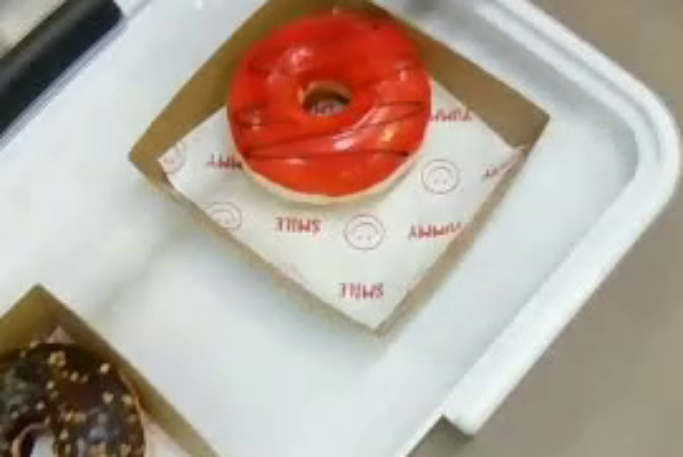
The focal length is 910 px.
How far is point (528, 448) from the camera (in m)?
0.391
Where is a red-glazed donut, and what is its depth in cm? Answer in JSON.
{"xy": [328, 109], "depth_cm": 41.2}
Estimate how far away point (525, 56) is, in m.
0.419
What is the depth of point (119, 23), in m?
0.228
